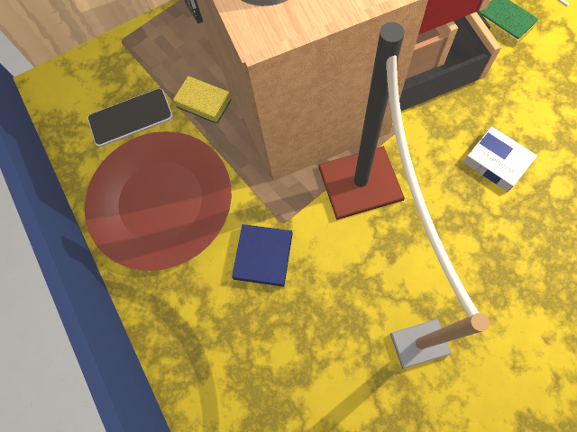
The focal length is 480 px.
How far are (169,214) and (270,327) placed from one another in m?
0.27

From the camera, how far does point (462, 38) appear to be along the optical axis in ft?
2.86

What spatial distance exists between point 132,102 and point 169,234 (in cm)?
28.5

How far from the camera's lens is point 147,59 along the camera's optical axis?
3.179ft

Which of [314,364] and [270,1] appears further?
[314,364]

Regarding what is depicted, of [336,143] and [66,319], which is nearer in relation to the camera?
[66,319]

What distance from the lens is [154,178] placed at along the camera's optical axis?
0.88 m

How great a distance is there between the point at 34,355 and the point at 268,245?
1120 mm

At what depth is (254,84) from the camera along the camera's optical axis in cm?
58.5

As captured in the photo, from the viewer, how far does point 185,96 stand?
90.1 centimetres

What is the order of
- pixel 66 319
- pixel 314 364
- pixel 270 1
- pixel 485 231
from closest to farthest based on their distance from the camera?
1. pixel 270 1
2. pixel 66 319
3. pixel 314 364
4. pixel 485 231

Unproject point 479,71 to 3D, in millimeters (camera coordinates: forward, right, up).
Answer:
(860, 343, 260)

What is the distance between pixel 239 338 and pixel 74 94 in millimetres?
590

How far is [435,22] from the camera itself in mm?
668

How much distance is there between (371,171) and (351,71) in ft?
0.78

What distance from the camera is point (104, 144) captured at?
90.6cm

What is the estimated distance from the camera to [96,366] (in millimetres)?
614

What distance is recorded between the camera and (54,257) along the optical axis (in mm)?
674

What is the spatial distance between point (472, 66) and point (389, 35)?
0.42 m

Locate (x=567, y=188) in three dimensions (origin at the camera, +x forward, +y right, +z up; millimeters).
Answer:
(829, 483, 48)

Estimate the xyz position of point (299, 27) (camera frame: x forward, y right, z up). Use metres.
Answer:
(0.565, 0.013, 0.223)

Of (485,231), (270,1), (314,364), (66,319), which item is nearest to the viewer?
(270,1)
